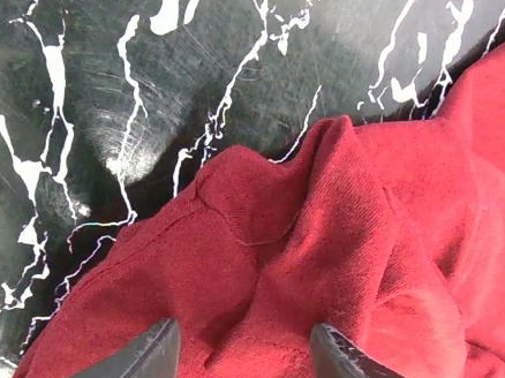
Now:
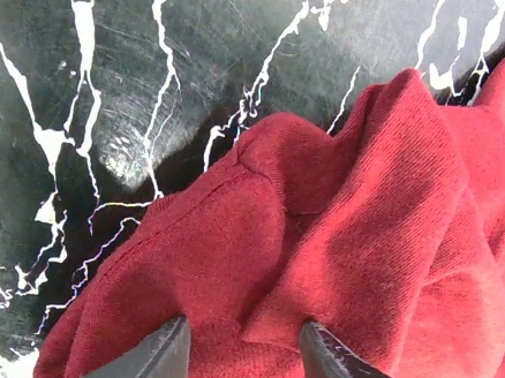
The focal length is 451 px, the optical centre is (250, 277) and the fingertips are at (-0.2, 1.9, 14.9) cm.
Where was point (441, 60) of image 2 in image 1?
[402, 74]
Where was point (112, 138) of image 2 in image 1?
[86, 166]
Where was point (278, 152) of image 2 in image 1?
[232, 188]
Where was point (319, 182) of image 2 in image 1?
[272, 215]
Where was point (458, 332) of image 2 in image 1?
[414, 340]
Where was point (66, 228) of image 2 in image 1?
[47, 248]
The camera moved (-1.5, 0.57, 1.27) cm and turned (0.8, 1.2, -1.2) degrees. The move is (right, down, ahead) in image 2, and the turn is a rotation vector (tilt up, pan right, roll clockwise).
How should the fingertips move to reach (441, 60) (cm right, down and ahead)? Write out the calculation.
Same point in image 1: (402, 74)
Lens distortion: small
With the camera's turn undone = (402, 74) rotated by (-0.8, -1.2, 1.2) degrees = (395, 86)
Shift in x = 395 - 441 = -46 px
Pixels from centre = 395 - 250 = 145 px
Depth = (focal length · move right - pixels from centre · move ahead) / shift = (451 · (-1.5) - 145 · 1.27) / (-46) = (-676.5 - 184.15) / (-46) = -860.65 / (-46) = 18.7 cm
Right of the camera = (x - centre x) · depth / focal length = (441 - 250) · 18.7 / 451 = 7.9 cm
Down from the camera = (y - centre y) · depth / focal length = (60 - 277) · 18.7 / 451 = -9.0 cm
Offset = (right, down, depth) - fingertips = (7.9, -9.0, 18.7) - (-0.2, 1.9, 14.9) = (8.1, -10.9, 3.8) cm
Between the fingers? no
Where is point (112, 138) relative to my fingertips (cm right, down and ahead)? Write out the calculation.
Same point in image 1: (86, 166)
Lens distortion: small
With the camera's turn undone = (86, 166) rotated by (-0.8, -1.2, 1.2) degrees = (78, 168)
Shift in x = 78 - 112 = -34 px
Pixels from centre = 78 - 250 = -172 px
Depth = (focal length · move right - pixels from centre · move ahead) / shift = (451 · (-1.5) - (-172) · 1.27) / (-34) = (-676.5 - (-218.44)) / (-34) = -458.06 / (-34) = 13.5 cm
Right of the camera = (x - centre x) · depth / focal length = (112 - 250) · 13.5 / 451 = -4.1 cm
Down from the camera = (y - centre y) · depth / focal length = (138 - 277) · 13.5 / 451 = -4.2 cm
Offset = (right, down, depth) - fingertips = (-4.1, -4.2, 13.5) - (-0.2, 1.9, 14.9) = (-3.9, -6.1, -1.4) cm
Between the fingers? no
